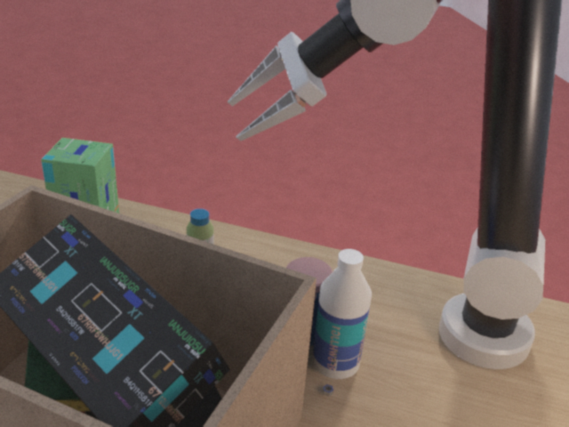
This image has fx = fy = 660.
### what depth is the spot at pixel (85, 157) at
Give it in centimeters. Just the number.
89.5

### what is distance of the spot at pixel (381, 285) to the camera
Give it in centimeters. Just the number.
103.3

### Depth-wise, the bottle at (341, 318) or the spot at pixel (359, 197): which comes first?
bottle at (341, 318)

